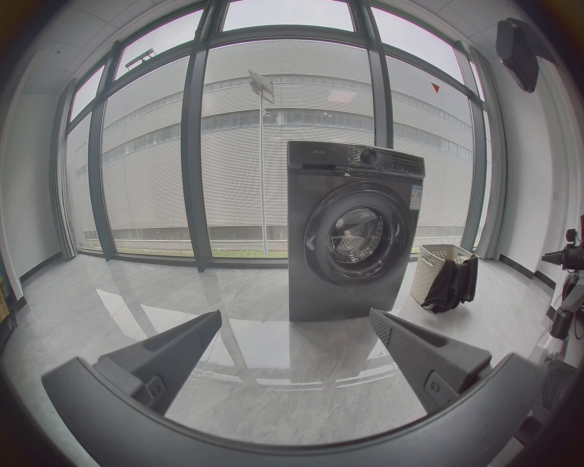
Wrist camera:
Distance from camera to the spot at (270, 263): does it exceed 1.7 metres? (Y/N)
N
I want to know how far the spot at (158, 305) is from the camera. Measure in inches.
31 inches
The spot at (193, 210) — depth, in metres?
1.08 metres
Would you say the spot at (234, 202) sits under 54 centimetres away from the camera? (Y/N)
N
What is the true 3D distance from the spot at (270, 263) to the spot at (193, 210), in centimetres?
74 centimetres
